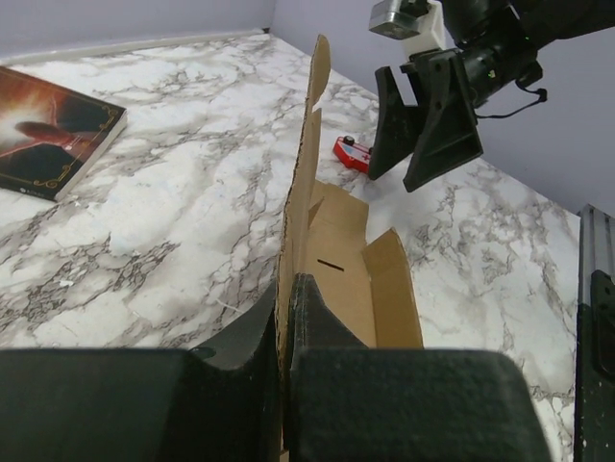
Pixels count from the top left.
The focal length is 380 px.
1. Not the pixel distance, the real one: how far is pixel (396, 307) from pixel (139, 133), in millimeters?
338
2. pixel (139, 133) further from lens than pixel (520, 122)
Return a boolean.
False
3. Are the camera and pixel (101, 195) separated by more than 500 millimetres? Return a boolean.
False
